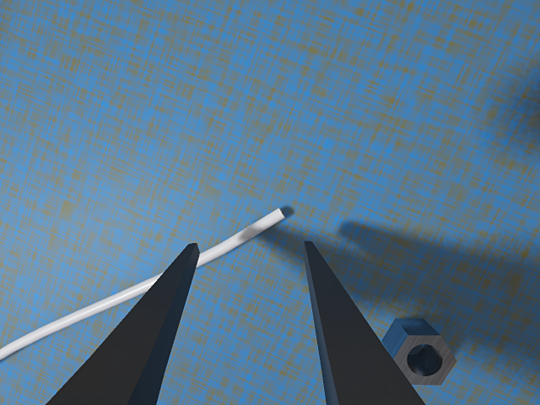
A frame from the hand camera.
farther from viewpoint the spot at pixel (163, 293) vs the spot at pixel (500, 391) = the spot at pixel (500, 391)
spatial distance the spot at pixel (300, 34) to the nut near (423, 361) = 18 cm
range the spot at pixel (348, 106) to the spot at pixel (500, 391) = 17 cm
the nut near (423, 361) z distance from camera = 11 cm
